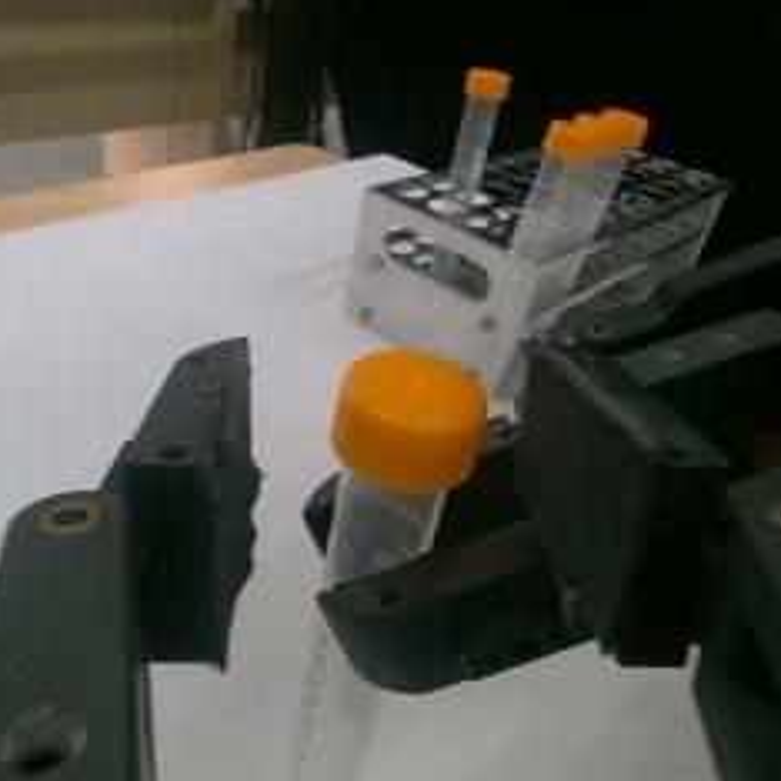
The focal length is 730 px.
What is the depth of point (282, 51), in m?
1.47
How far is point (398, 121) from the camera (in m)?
1.42
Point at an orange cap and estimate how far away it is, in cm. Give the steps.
Position in the image: (408, 418)
Opposite edges: (337, 405), (480, 438)
Span in pixels = √((480 - 337)² + (438 - 405)²) = 147 px
Real span ≈ 2.1 cm
Distance = focal length × real span / span in pixels = 730 × 2.1 / 147 = 10.4 cm
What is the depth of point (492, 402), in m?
0.36
